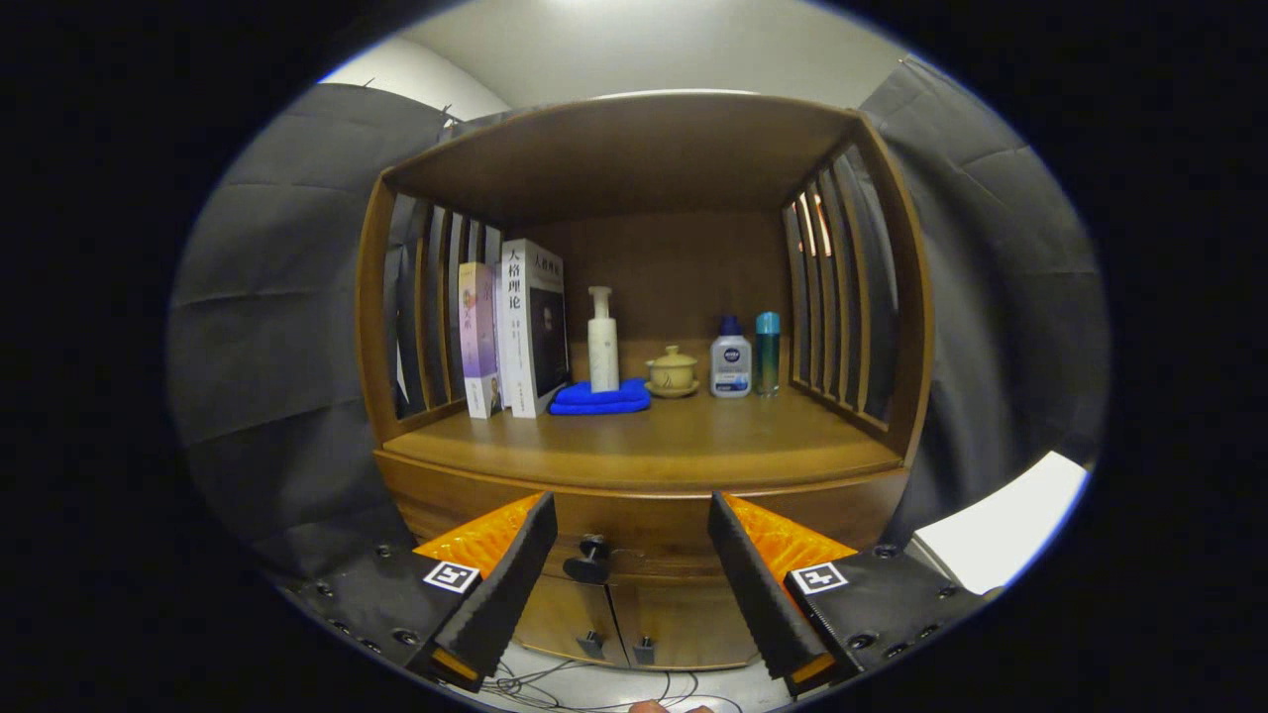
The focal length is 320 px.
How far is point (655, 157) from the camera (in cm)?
31.6
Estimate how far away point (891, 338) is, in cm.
26.0
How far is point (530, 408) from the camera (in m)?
0.401
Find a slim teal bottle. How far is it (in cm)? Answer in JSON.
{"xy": [768, 320], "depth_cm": 44.5}
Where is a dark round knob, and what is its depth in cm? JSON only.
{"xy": [582, 567], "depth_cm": 20.1}
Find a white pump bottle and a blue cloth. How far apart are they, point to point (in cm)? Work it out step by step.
White pump bottle: pixel (600, 328), depth ≈ 47.1 cm
Blue cloth: pixel (579, 402), depth ≈ 42.0 cm
Gap in the image plane ≈ 12.2 cm
Depth gap = 47.1 - 42.0 = 5.1 cm
Total distance = √(gap in the image plane² + depth gap²) = √(12.2² + 5.1²) = 13.2 cm
